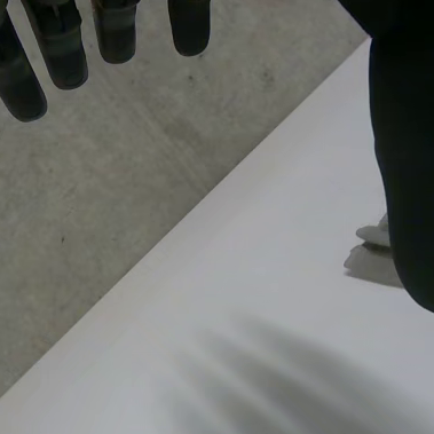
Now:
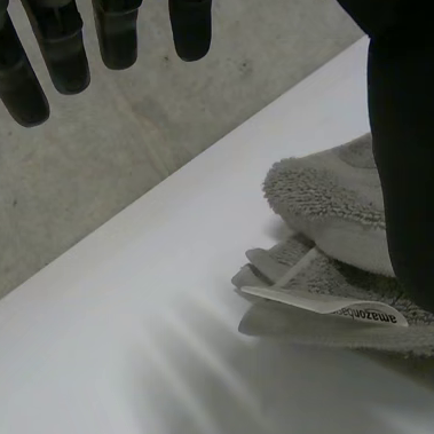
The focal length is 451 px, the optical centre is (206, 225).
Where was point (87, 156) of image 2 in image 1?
[127, 183]
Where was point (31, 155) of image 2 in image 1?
[73, 189]
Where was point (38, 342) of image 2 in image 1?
[117, 374]
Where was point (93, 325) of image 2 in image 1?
[175, 347]
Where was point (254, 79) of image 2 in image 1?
[277, 87]
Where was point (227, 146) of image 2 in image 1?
[263, 154]
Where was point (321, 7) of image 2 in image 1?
[329, 10]
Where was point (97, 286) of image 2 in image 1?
[167, 309]
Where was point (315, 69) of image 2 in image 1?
[333, 69]
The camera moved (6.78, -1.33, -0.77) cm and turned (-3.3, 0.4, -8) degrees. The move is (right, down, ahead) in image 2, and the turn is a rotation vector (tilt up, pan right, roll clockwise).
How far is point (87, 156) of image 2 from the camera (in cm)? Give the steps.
In image 1: (127, 183)
Lens distortion: small
With the camera's turn undone = (127, 183) rotated by (3.3, -0.4, 8) degrees = (132, 146)
Disparity in x = 132 - 87 = 45 px
Pixels from centre = 132 - 206 = -74 px
Depth = (focal length * move right - pixels from centre * move ahead) / disparity = (451 * 6.78 - (-74) * (-0.77)) / 45 = (3057.78 - 56.98) / 45 = 3000.8 / 45 = 66.7 cm
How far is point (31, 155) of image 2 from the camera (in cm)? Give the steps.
In image 1: (73, 189)
Lens distortion: small
With the camera's turn undone = (73, 189) rotated by (3.3, -0.4, 8) degrees = (77, 144)
Disparity in x = 77 - 31 = 46 px
Pixels from centre = 77 - 206 = -129 px
Depth = (focal length * move right - pixels from centre * move ahead) / disparity = (451 * 6.78 - (-129) * (-0.77)) / 46 = (3057.78 - 99.33) / 46 = 2958.45 / 46 = 64.3 cm
